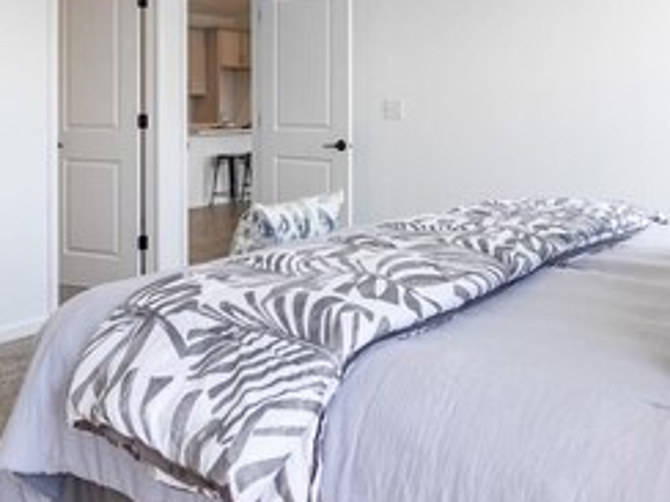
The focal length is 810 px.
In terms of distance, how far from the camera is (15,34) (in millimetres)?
3648

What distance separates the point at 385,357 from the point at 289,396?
0.19 m

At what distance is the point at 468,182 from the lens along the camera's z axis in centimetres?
456

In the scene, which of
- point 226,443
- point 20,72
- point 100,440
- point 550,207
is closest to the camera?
point 226,443

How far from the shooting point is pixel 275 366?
4.17 feet

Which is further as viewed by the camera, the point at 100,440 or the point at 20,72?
the point at 20,72

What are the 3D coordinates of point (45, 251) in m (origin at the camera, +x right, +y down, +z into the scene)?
(-1.48, 0.00, 3.97)

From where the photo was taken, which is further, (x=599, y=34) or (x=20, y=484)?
(x=599, y=34)

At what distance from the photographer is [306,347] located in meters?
1.33

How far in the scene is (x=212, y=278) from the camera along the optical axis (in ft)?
5.17

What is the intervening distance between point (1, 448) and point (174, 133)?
322 centimetres

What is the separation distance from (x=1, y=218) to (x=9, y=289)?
0.36 meters

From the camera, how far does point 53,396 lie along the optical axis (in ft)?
5.28

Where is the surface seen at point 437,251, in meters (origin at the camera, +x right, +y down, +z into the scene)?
(0.21, -0.01, 1.80)

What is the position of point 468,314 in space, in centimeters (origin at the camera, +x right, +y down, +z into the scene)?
(24, 11, 158)

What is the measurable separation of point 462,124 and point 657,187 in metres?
1.04

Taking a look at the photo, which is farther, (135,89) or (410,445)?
(135,89)

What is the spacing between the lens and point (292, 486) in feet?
3.84

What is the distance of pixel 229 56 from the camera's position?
34.7 feet

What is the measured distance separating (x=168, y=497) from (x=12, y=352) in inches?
99.7

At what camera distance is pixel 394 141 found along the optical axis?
4793 millimetres

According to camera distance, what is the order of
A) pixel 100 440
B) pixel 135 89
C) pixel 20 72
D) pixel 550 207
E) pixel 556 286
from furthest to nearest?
1. pixel 135 89
2. pixel 20 72
3. pixel 550 207
4. pixel 556 286
5. pixel 100 440

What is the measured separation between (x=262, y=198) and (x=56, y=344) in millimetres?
3832
